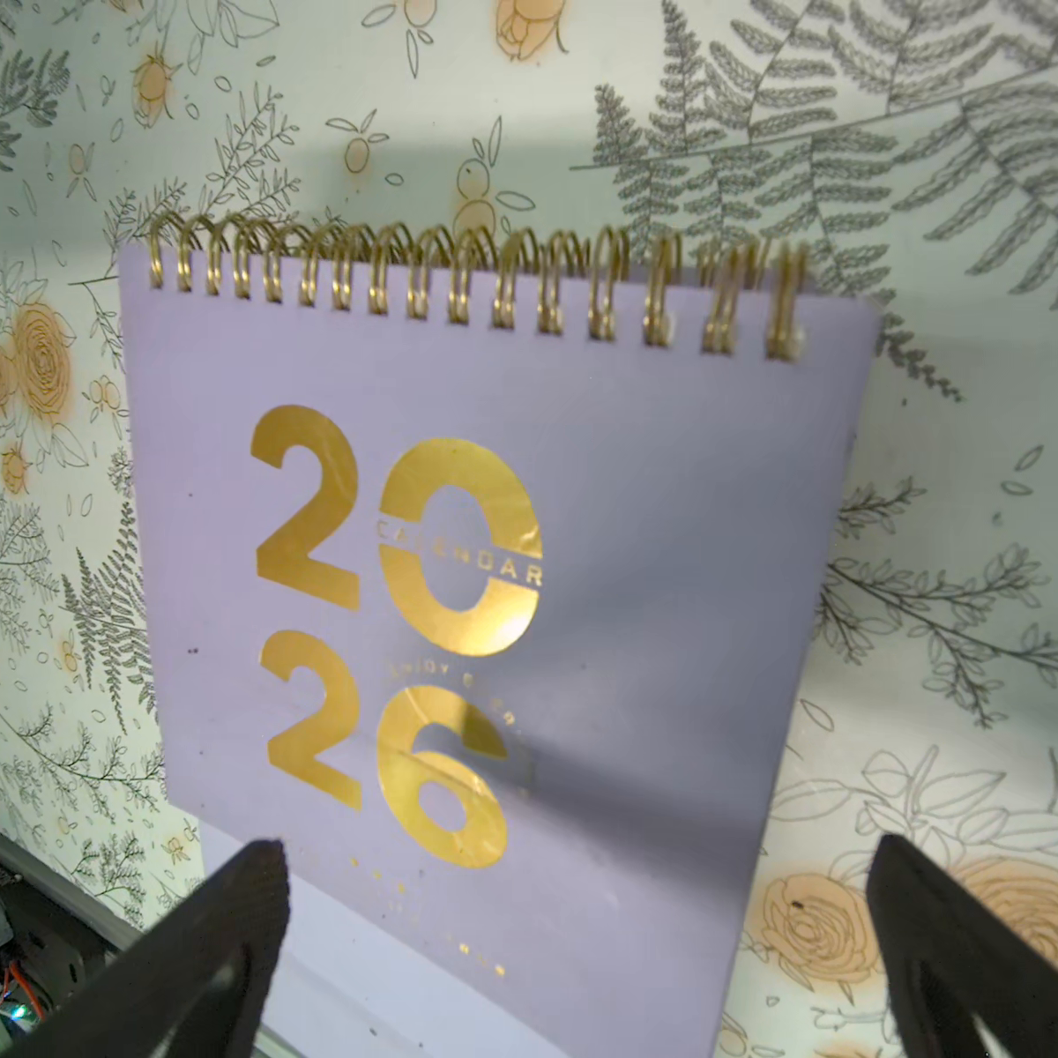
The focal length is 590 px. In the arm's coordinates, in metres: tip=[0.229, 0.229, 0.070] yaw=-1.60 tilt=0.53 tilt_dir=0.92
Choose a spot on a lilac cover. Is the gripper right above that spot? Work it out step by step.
Lilac cover: pixel (674, 453)
Where the gripper would land: (602, 823)
Error right in the image: about 0.012 m
Error up in the image: about 0.062 m
Image right, in the arm's axes = (cos(yaw), sin(yaw)) = (cos(-1.60), sin(-1.60)) = (-0.029, -1.000)
Image up, in the arm's axes = (-sin(yaw), cos(yaw)) = (1.000, -0.029)
Move = error right * image right + error up * image up = 0.012 * (-0.029, -1.000) + 0.062 * (1.000, -0.029) = (0.062, -0.014) m
New position = tip + move = (0.229, 0.229) + (0.062, -0.014) = (0.291, 0.215) m
Length of the move = sqrt(0.062^2 + (-0.014)^2) = 0.064 m
Lined up (within 0.02 m)? 0.064 >= 0.02, so no
